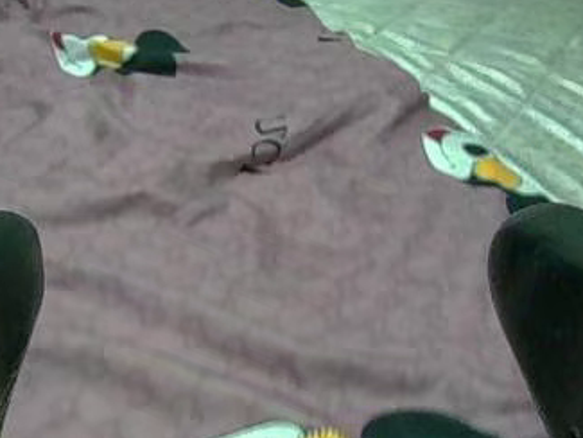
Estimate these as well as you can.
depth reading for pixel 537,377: 9 centimetres
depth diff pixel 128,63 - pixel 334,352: 29 centimetres
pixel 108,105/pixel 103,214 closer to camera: Pixel 103,214
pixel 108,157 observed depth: 48 centimetres
